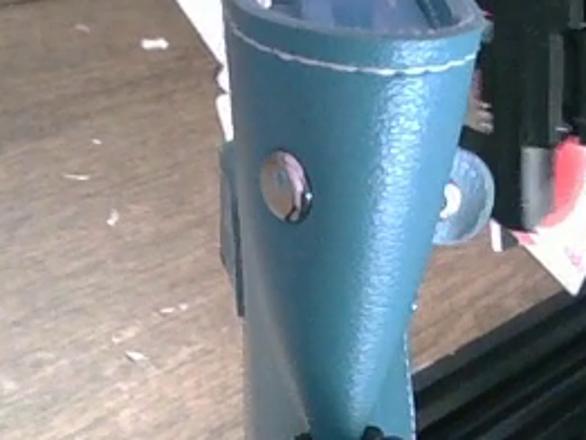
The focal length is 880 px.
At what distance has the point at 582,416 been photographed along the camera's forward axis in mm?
428

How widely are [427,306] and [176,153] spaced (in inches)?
5.42

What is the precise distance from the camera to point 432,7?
3.56 inches

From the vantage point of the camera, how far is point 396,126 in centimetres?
7.7

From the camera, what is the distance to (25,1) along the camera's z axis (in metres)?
0.27

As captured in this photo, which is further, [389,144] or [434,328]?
[434,328]

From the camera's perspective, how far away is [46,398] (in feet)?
0.93

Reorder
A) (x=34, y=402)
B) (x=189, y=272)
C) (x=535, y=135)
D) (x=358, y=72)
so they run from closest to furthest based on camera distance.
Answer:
(x=358, y=72) → (x=535, y=135) → (x=34, y=402) → (x=189, y=272)

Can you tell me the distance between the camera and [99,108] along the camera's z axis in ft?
0.94

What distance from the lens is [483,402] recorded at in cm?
40.9

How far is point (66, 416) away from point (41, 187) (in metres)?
0.07

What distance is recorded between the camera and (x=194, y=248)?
312mm

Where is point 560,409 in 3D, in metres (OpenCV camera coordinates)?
(0.130, 0.092, 0.426)

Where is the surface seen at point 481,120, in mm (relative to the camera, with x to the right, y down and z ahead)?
(44, -23, 203)

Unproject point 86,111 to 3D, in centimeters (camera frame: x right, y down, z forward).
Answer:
(-6.6, -3.5, 28.5)

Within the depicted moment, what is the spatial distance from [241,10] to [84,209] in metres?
0.22

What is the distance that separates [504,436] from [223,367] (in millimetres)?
158

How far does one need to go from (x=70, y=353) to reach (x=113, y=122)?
76 millimetres

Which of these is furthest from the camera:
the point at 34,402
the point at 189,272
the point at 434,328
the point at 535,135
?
the point at 434,328

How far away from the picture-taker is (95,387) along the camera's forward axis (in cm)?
29.4

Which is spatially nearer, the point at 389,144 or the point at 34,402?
the point at 389,144
